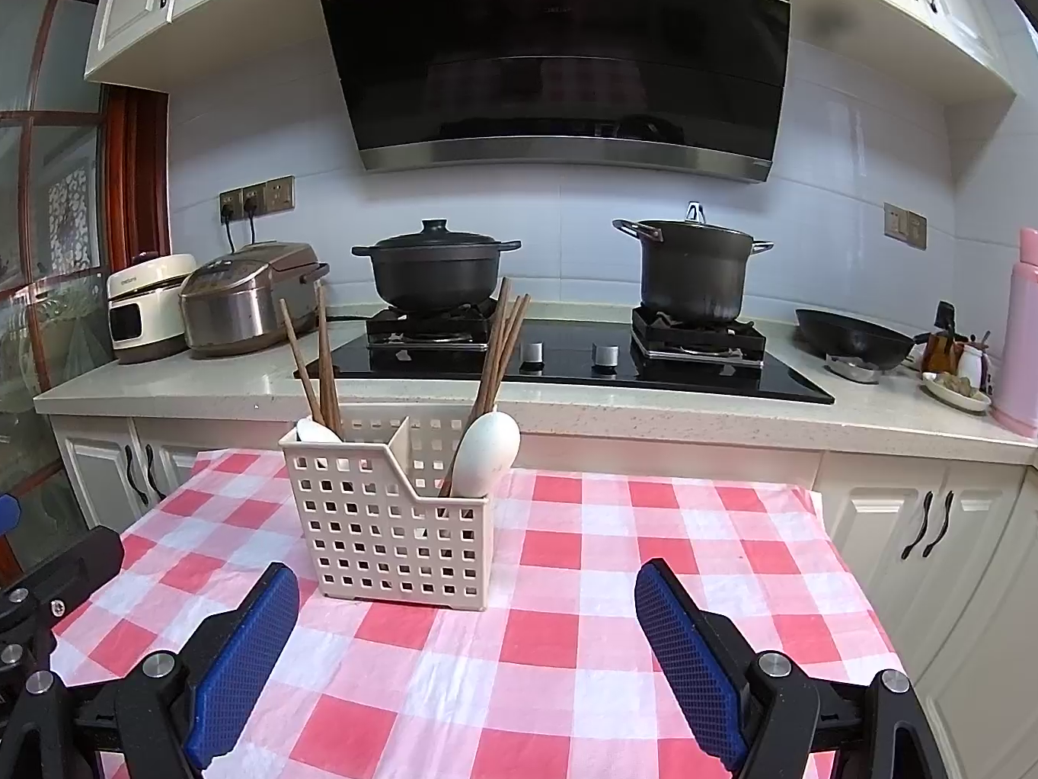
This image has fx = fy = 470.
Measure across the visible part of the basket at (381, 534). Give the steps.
True span ≈ 16.1 cm
Edge pixels: (386, 404), (386, 600)
Apparent span = 600 − 404 = 196 px
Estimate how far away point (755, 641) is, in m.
0.299
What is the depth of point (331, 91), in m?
0.921
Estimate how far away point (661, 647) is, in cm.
9.6
